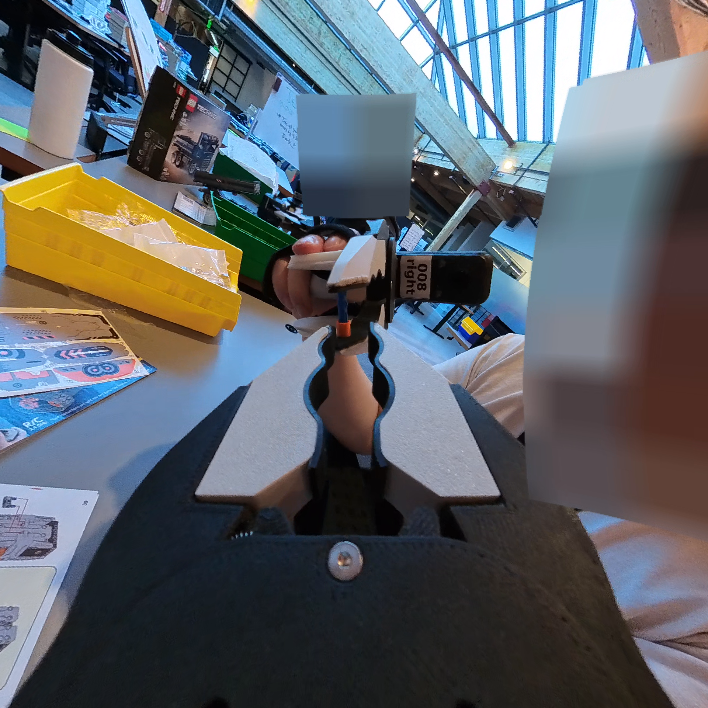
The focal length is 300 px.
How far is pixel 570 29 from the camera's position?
157.77 inches

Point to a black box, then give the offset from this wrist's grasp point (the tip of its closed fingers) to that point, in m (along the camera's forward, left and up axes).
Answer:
(176, 130), offset (0.681, 0.498, 0.613)

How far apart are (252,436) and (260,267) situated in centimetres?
73.7

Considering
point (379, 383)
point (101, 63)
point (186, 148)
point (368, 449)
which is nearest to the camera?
point (379, 383)

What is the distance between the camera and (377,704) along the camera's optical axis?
3.7 centimetres

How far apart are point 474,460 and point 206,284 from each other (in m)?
0.482

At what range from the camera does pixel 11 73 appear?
2784 mm

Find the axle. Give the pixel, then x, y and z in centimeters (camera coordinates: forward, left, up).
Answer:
(342, 306), at (14.6, 0.6, 2.3)

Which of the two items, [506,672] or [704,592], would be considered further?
[704,592]

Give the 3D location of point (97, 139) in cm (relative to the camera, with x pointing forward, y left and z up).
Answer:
(77.9, 67.2, 56.1)

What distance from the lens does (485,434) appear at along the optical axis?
7.8 centimetres

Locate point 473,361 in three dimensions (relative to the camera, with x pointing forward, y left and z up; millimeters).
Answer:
(424, -171, -11)

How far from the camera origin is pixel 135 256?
16.11 inches

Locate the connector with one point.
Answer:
(343, 328)

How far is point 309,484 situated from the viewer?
7.2 cm

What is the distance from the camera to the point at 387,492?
0.240ft

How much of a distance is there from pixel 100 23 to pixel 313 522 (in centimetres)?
568.3

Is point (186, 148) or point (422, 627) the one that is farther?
point (186, 148)

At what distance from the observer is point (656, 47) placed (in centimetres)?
195.8

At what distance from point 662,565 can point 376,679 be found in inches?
12.49

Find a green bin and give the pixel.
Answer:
(245, 233)
